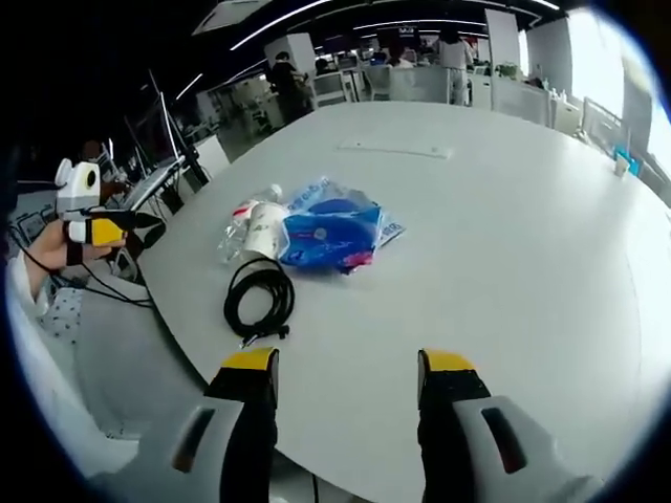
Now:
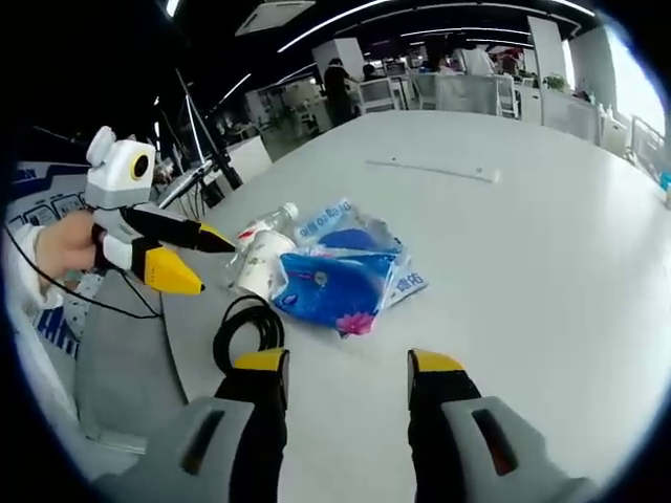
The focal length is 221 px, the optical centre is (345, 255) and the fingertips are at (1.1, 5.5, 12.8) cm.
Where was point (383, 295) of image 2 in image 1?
[377, 236]
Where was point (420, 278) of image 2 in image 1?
[399, 225]
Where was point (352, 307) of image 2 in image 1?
[352, 249]
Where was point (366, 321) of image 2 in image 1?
[367, 254]
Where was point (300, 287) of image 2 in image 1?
[302, 245]
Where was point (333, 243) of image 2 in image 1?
[322, 210]
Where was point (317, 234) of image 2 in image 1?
[303, 207]
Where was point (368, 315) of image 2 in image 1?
[368, 251]
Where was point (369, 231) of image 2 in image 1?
[349, 198]
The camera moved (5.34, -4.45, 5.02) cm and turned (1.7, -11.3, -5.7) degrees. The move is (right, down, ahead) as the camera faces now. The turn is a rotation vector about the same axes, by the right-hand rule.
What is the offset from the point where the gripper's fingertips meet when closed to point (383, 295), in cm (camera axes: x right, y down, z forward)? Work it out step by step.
Match in image 1: (377, 236)
Lens distortion: small
Without the rotation = (377, 236) rotated by (-1.7, 11.3, 5.7) degrees = (425, 247)
Shift in y = 247 - 295 = -48 px
Pixels from centre = 247 - 255 = -8 px
Depth = (focal length × move down - pixels from centre × move ahead) / shift = (221 × (-4.45) - (-8) × 5.02) / (-48) = (-983.45 - (-40.16)) / (-48) = -943.29 / (-48) = 19.7 cm
Right of the camera = (x - centre x) × depth / focal length = (383 - 345) × 19.7 / 221 = 3.4 cm
Down from the camera = (y - centre y) × depth / focal length = (295 - 255) × 19.7 / 221 = 3.6 cm
From the fingertips = (right, down, depth) - fingertips = (3.4, 3.6, 19.7) - (1.1, 5.5, 12.8) = (2.3, -1.9, 6.9) cm
Between the fingers? no
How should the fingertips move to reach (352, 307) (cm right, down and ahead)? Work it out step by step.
Match in image 1: (352, 249)
Lens distortion: small
Without the rotation = (352, 249) rotated by (-1.7, 11.3, 5.7) degrees = (397, 258)
Shift in y = 258 - 307 = -49 px
Pixels from centre = 258 - 255 = 3 px
Depth = (focal length × move down - pixels from centre × move ahead) / shift = (221 × (-4.45) - 3 × 5.02) / (-49) = (-983.45 - 15.06) / (-49) = -998.51 / (-49) = 20.4 cm
Right of the camera = (x - centre x) × depth / focal length = (352 - 345) × 20.4 / 221 = 0.6 cm
Down from the camera = (y - centre y) × depth / focal length = (307 - 255) × 20.4 / 221 = 4.8 cm
From the fingertips = (right, down, depth) - fingertips = (0.6, 4.8, 20.4) - (1.1, 5.5, 12.8) = (-0.5, -0.7, 7.6) cm
Between the fingers? no
